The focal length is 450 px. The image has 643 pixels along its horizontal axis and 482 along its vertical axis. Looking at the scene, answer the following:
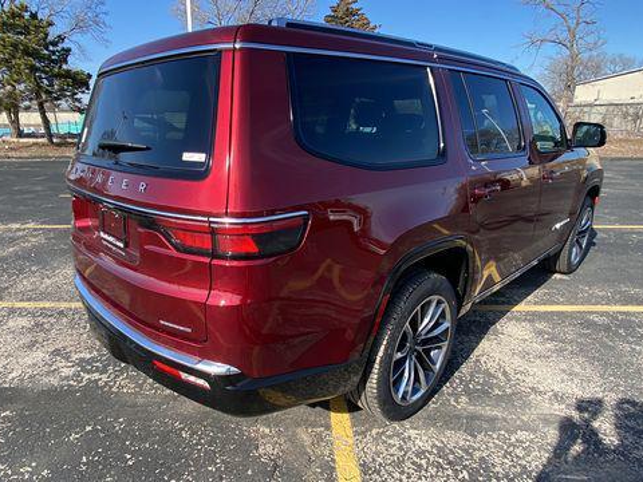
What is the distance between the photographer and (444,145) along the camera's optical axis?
2549 millimetres

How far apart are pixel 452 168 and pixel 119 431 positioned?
2325mm

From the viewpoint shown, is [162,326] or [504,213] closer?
[162,326]

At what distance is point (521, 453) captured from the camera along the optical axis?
2.43 m

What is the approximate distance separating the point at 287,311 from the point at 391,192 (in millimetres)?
760

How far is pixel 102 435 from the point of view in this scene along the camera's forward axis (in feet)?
7.74

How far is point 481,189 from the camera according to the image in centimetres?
276

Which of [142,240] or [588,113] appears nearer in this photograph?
[142,240]

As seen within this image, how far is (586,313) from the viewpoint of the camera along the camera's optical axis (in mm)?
4171

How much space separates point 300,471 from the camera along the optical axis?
223 centimetres

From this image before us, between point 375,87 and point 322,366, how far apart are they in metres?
1.35

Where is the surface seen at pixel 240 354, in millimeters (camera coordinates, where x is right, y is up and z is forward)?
(-317, -439, 1734)

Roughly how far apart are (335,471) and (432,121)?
1894 millimetres

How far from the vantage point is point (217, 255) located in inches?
65.3

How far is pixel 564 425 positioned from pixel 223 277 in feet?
7.18

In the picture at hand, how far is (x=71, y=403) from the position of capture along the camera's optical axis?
103 inches

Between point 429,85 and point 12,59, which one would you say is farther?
point 12,59

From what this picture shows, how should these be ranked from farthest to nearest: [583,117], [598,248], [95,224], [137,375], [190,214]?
[583,117], [598,248], [137,375], [95,224], [190,214]

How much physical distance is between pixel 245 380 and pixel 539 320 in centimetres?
306

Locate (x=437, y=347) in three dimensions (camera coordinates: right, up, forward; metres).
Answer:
(0.69, -0.64, 2.79)

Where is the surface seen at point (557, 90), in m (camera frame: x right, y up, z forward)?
(23.18, 14.88, 46.70)

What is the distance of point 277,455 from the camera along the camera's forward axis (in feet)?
7.57

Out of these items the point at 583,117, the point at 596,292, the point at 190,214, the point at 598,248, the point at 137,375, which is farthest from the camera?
the point at 583,117
